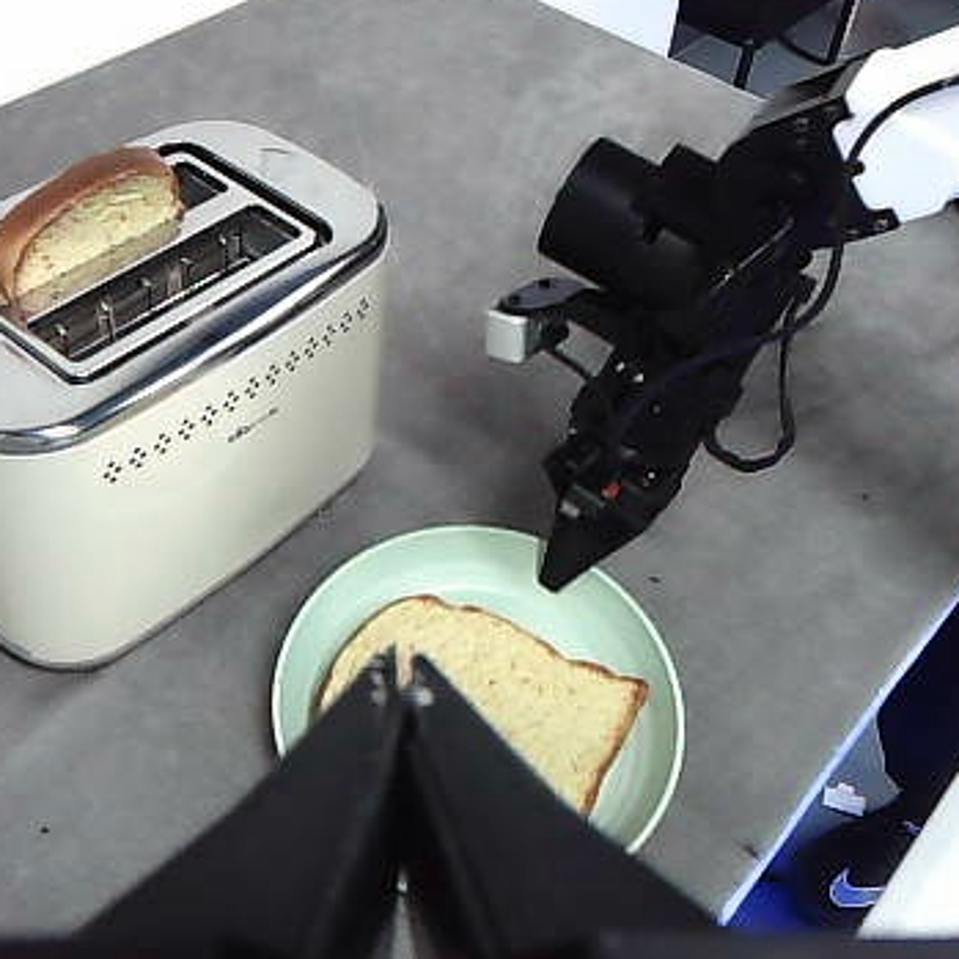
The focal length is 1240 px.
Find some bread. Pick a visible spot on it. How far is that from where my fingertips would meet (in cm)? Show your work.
Where the fingertips would meet: pixel (398, 695), depth ≈ 13.3 cm
Bread: pixel (114, 207), depth ≈ 56.2 cm
Ahead = object depth - fingertip depth = 56.2 - 13.3 = 42.9 cm
Right of the fingertips ≈ -12.8 cm
Down from the fingertips ≈ -13.3 cm
Distance = sqrt(ahead^2 + right^2 + down^2) = sqrt(42.9^2 + (-12.8)^2 + (-13.3)^2) = 46.7 cm
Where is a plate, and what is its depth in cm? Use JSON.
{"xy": [468, 564], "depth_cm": 67.9}
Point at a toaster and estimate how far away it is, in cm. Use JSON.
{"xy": [94, 457], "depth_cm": 52.1}
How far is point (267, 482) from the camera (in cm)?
63.6
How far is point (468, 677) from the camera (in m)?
0.625
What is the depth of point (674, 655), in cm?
66.3
